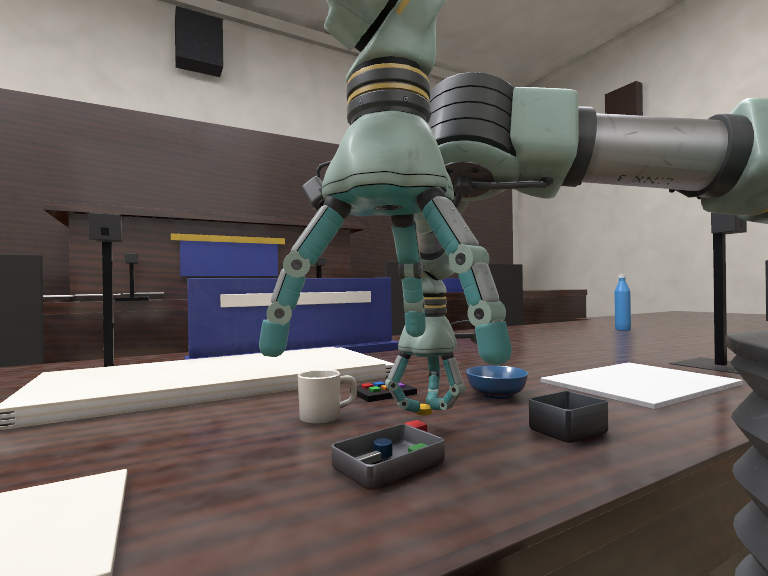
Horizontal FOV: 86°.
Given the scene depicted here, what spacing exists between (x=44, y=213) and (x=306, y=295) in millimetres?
2524

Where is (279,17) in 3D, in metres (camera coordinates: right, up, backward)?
(-1.227, 3.177, -4.850)

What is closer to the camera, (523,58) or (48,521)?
(48,521)

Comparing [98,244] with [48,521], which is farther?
[98,244]

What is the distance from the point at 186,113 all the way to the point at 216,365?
13.974ft

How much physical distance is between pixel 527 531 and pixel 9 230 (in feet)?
11.587

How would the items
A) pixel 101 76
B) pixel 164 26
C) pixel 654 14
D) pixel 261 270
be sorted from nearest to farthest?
pixel 261 270, pixel 101 76, pixel 164 26, pixel 654 14

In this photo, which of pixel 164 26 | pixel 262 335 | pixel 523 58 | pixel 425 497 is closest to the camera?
pixel 262 335

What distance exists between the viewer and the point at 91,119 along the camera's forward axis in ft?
9.601

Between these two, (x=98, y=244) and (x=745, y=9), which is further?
(x=745, y=9)

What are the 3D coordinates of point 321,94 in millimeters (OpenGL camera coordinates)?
(-777, 2407, -5136)

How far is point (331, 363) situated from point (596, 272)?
5.458m

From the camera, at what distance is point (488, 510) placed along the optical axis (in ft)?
1.415

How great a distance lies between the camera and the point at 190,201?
10.604 feet

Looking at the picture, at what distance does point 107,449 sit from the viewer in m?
0.613

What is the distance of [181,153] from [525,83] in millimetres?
5507

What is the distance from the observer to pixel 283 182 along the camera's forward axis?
3.588 m

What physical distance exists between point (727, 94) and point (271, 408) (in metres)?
5.623

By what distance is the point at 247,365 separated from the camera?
3.477ft

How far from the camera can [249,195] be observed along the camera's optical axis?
3449 mm

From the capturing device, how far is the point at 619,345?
5.145 feet

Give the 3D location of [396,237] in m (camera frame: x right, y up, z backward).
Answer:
(0.010, 0.041, -0.337)

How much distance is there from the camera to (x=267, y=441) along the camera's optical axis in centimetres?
63.5
